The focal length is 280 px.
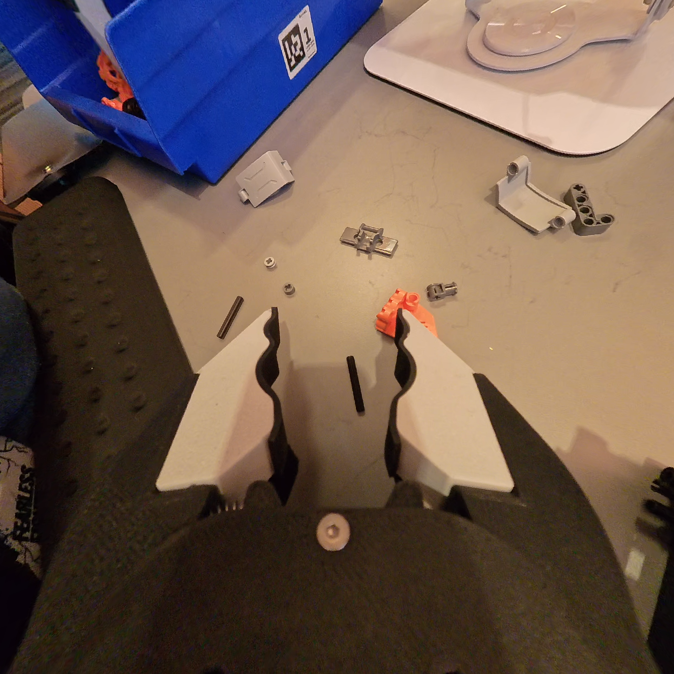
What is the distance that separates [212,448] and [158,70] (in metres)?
0.23

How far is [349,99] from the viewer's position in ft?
0.82

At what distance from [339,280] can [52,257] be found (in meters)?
0.23

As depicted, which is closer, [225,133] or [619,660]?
[619,660]

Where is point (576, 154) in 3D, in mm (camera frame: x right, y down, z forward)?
(151, -115, 178)

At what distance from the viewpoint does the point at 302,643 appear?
1.50 inches

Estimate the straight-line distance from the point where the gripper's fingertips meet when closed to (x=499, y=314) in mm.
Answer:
89

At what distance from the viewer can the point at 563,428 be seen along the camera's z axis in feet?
0.43

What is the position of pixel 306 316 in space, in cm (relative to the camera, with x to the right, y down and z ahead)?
(-1.9, -1.3, 18.2)

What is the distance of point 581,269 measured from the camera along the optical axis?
0.15 m

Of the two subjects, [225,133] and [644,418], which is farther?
[225,133]

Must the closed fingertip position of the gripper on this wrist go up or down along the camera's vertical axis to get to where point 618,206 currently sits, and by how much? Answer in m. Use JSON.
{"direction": "up", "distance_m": 0.060}

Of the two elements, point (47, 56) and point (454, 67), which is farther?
point (47, 56)

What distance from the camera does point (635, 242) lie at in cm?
15.4

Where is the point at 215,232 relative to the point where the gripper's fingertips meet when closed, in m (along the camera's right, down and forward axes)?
(-0.098, -0.069, 0.074)

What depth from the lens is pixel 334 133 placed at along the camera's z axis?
0.24 metres

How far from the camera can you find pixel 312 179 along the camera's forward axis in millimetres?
225

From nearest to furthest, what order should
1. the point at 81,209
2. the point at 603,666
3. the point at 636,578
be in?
1. the point at 603,666
2. the point at 636,578
3. the point at 81,209

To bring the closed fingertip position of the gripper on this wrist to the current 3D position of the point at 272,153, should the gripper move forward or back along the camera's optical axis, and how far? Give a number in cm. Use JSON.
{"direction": "forward", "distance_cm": 5.8}

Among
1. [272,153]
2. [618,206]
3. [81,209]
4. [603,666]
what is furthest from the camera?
[81,209]

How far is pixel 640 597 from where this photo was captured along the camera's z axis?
10.7cm

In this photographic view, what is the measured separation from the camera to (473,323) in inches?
6.20

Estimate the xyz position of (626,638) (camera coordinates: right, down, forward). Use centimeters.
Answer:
(4.3, 4.4, 4.2)

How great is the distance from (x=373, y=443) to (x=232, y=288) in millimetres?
142

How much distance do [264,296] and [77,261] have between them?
0.505ft

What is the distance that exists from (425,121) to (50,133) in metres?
0.40

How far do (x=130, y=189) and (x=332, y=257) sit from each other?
0.23m
